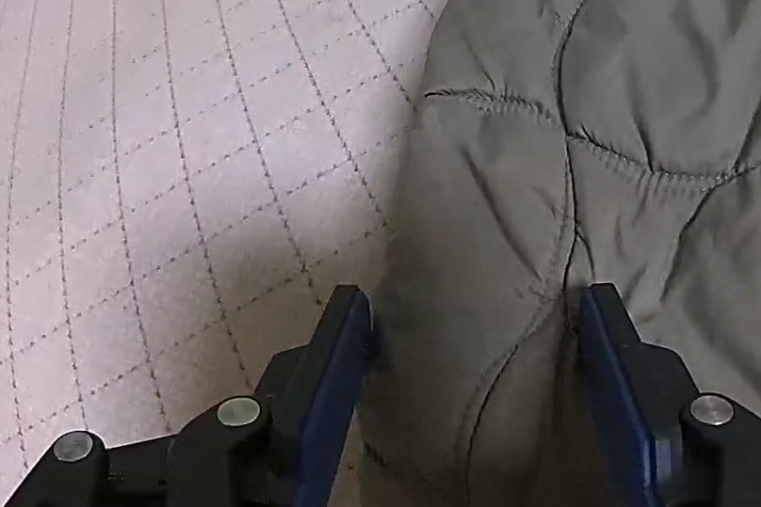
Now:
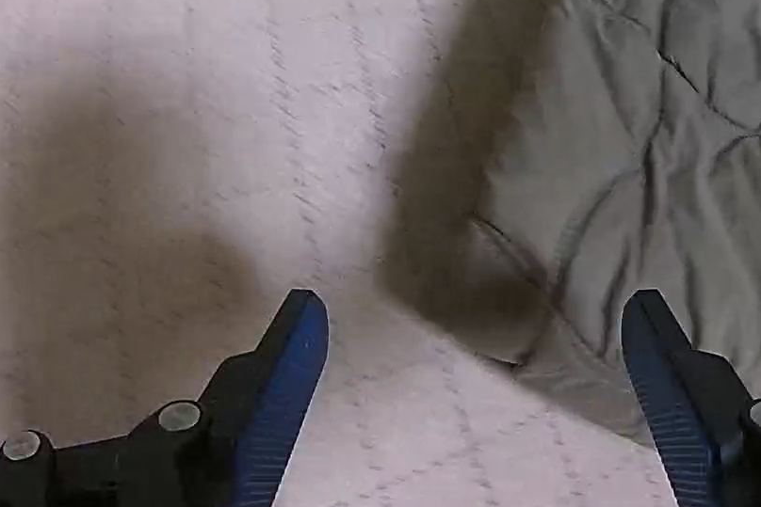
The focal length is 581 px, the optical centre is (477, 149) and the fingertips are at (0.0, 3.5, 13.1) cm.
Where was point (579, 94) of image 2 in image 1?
[449, 256]
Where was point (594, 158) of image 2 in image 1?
[481, 339]
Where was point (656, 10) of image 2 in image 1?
[549, 70]
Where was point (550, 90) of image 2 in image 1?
[410, 267]
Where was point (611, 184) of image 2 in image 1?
[509, 353]
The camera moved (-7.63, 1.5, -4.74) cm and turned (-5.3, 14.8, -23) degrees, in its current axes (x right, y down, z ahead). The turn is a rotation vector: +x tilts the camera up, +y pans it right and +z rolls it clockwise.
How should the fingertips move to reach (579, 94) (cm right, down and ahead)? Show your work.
Same point in image 1: (449, 256)
Lens distortion: small
Corrected for the turn = (449, 256) rotated by (5.3, -14.8, 23) degrees = (267, 156)
Parallax in x = 267 - 579 = -312 px
Pixels from centre = 267 - 477 = -210 px
Depth = (focal length * move right - pixels from centre * move ahead) / parallax = (581 * (-7.63) - (-210) * (-4.74)) / (-312) = (-4433.03 - 995.4) / (-312) = -5428.43 / (-312) = 17.4 cm
Right of the camera = (x - centre x) * depth / focal length = (579 - 477) * 17.4 / 581 = 3.1 cm
Down from the camera = (y - centre y) * depth / focal length = (94 - 149) * 17.4 / 581 = -1.6 cm
From the fingertips = (right, down, depth) - fingertips = (3.1, -1.6, 17.4) - (0.0, 3.5, 13.1) = (3.1, -5.1, 4.3) cm
If I closed now, would that point be between the fingertips? no
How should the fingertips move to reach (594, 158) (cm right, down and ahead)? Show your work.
Same point in image 1: (481, 339)
Lens distortion: small
Corrected for the turn = (481, 339) rotated by (5.3, -14.8, 23) degrees = (267, 246)
Parallax in x = 267 - 594 = -327 px
Pixels from centre = 267 - 477 = -210 px
Depth = (focal length * move right - pixels from centre * move ahead) / parallax = (581 * (-7.63) - (-210) * (-4.74)) / (-327) = (-4433.03 - 995.4) / (-327) = -5428.43 / (-327) = 16.6 cm
Right of the camera = (x - centre x) * depth / focal length = (594 - 477) * 16.6 / 581 = 3.3 cm
Down from the camera = (y - centre y) * depth / focal length = (158 - 149) * 16.6 / 581 = 0.3 cm
From the fingertips = (right, down, depth) - fingertips = (3.3, 0.3, 16.6) - (0.0, 3.5, 13.1) = (3.3, -3.2, 3.5) cm
If I closed now, would that point be between the fingertips? no
